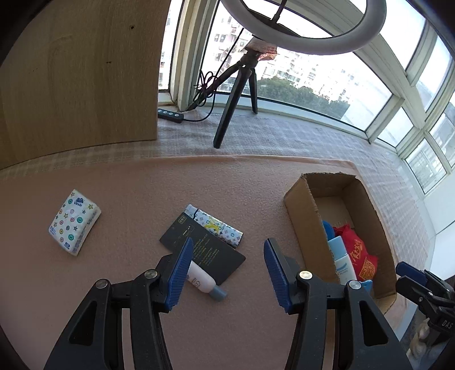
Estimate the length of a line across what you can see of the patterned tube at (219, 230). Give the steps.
Actual size ≈ 8.1 cm
Endpoints: (185, 211), (240, 241)
Apparent size = √((240 - 185)² + (241 - 211)²) = 63 px
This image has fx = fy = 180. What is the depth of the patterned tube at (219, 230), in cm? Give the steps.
Depth = focal length · actual size / apparent size = 180 · 8.1 / 63 = 23.1 cm
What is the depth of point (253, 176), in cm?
29.8
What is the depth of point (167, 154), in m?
0.280
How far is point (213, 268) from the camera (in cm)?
19.6
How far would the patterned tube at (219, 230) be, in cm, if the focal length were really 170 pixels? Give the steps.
Depth = focal length · actual size / apparent size = 170 · 8.1 / 63 = 21.9 cm
